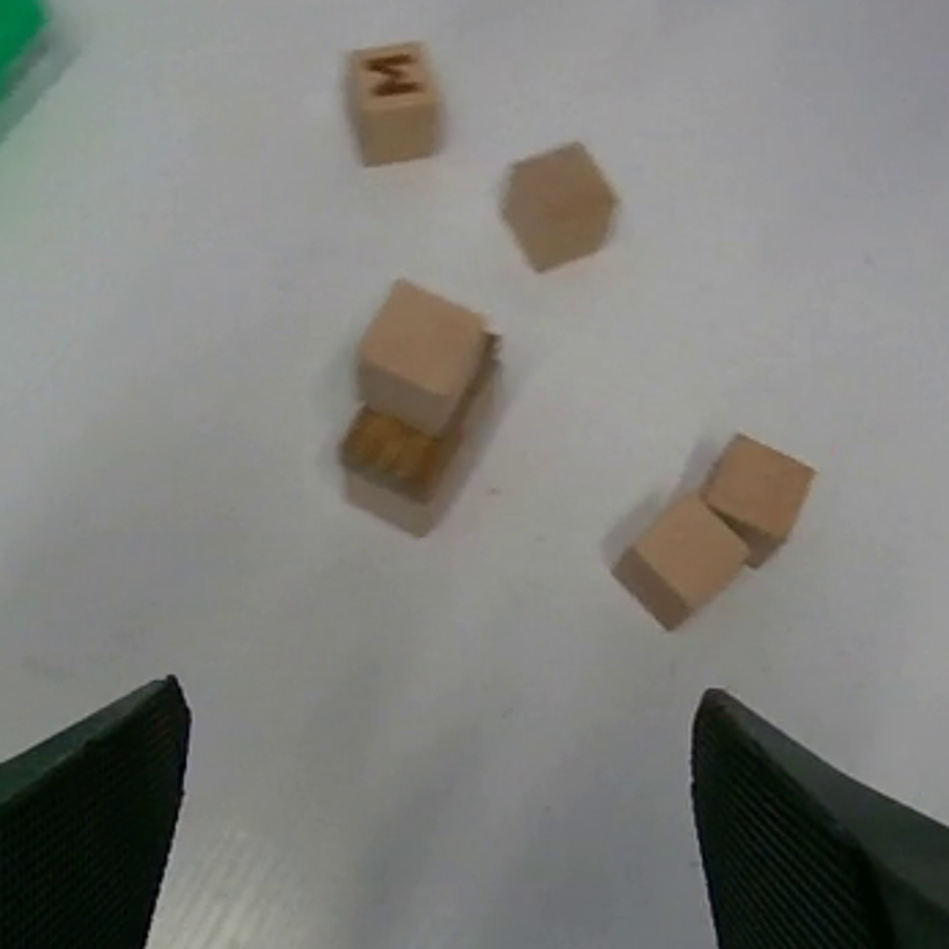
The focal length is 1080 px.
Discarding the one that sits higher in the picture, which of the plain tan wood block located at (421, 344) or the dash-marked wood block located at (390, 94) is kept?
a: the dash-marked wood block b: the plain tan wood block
b
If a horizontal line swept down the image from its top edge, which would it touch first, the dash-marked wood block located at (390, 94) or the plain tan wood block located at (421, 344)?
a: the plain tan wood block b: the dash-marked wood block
b
